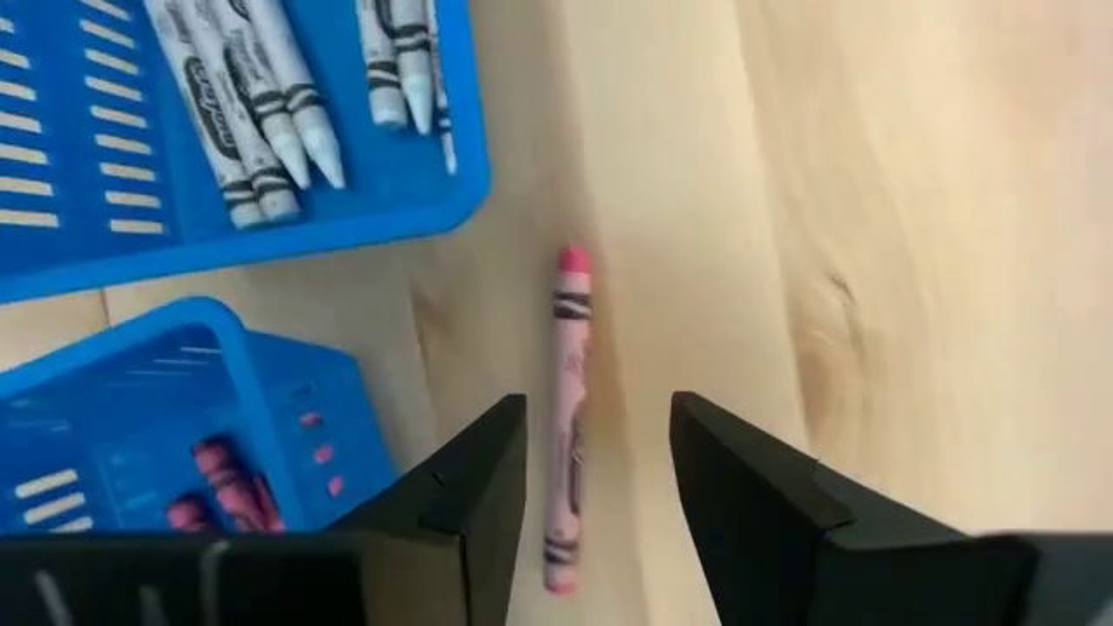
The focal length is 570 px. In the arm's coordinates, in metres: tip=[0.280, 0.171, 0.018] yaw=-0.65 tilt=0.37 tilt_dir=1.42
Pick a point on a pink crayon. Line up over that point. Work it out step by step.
Pink crayon: at (569, 348)
Spot straight below the gripper: (617, 388)
Gap right in the picture ≈ -0.012 m
Gap up in the picture ≈ 0.009 m
Picture right, in the arm's axes = (cos(yaw), sin(yaw)) = (cos(-0.65), sin(-0.65)) = (0.796, -0.605)
Picture up, in the arm's axes = (-sin(yaw), cos(yaw)) = (0.605, 0.796)
Move = gap right × picture right + gap up × picture up = -0.012 × (0.796, -0.605) + 0.009 × (0.605, 0.796) = (-0.004, 0.014) m
Goal = tip + move = (0.280, 0.171) + (-0.004, 0.014) = (0.276, 0.185) m
Length of the move = √((-0.004)² + 0.014²) = 0.015 m
Already lined up (within 0.02 m)? 0.015 < 0.02, so yes
